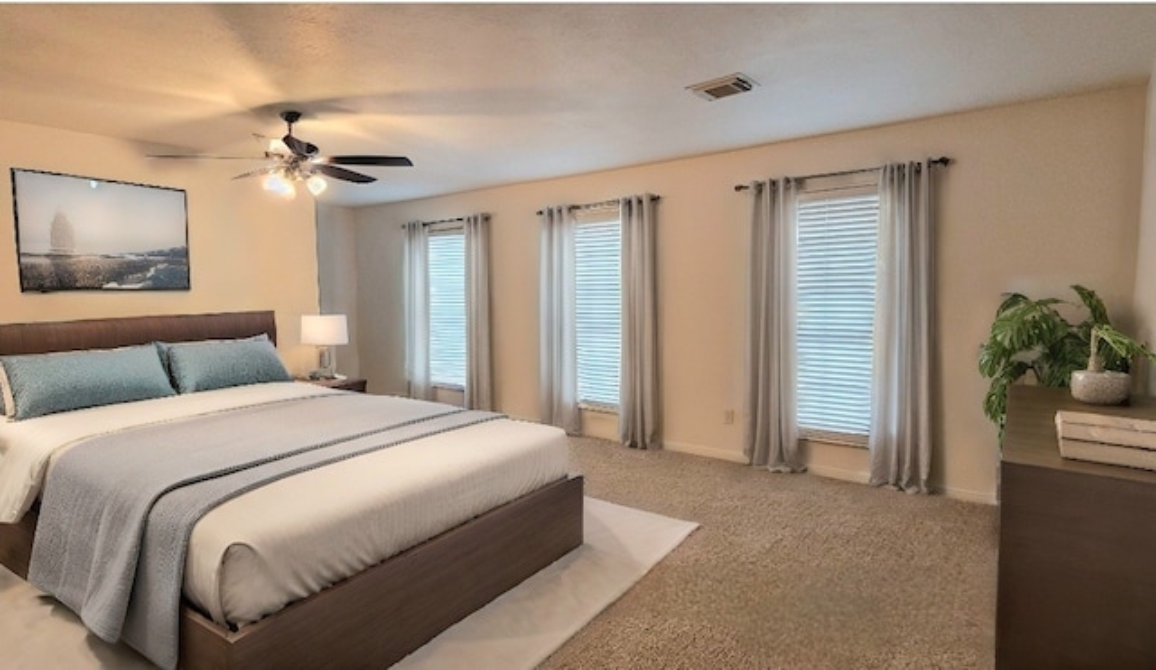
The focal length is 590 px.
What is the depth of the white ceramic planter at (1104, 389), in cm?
212.3
